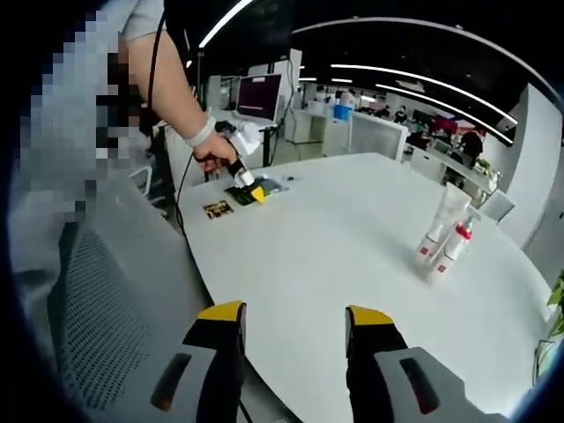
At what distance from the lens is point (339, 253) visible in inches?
13.84

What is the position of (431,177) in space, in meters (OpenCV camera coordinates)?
(1.717, -0.546, 1.826)

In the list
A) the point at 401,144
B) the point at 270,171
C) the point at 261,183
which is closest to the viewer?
the point at 261,183

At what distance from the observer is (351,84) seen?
4.504 m

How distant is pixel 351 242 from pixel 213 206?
0.337 meters

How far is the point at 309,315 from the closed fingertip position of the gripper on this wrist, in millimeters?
144

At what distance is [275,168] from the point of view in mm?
661

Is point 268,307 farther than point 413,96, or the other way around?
point 413,96

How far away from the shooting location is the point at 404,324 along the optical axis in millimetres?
228

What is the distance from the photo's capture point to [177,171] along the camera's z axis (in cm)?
153.3

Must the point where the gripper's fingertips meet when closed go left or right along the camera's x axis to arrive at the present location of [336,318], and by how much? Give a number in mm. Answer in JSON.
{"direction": "right", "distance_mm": 51}

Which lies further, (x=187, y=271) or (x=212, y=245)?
(x=212, y=245)

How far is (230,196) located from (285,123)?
3.829 m

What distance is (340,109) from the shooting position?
102.87 inches

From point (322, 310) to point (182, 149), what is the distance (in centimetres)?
178.6

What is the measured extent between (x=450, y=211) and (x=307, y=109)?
3.889 meters

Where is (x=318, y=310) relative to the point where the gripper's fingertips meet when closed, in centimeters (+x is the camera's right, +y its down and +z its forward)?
(2.5, 7.7, 12.5)

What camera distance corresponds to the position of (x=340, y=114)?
2649mm

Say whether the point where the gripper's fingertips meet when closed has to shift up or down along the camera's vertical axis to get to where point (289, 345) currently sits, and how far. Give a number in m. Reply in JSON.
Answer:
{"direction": "down", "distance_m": 0.109}

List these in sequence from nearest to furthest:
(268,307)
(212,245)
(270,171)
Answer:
(268,307) → (212,245) → (270,171)

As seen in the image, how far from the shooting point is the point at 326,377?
0.559ft

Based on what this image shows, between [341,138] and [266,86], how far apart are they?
2364mm

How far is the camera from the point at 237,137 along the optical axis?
1.184 feet

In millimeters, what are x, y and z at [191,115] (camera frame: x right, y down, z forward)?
(-165, -171, 231)

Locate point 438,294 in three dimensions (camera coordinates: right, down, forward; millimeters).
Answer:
(290, 148, 270)

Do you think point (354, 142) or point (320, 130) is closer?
point (354, 142)

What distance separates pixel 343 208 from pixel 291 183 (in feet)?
0.596
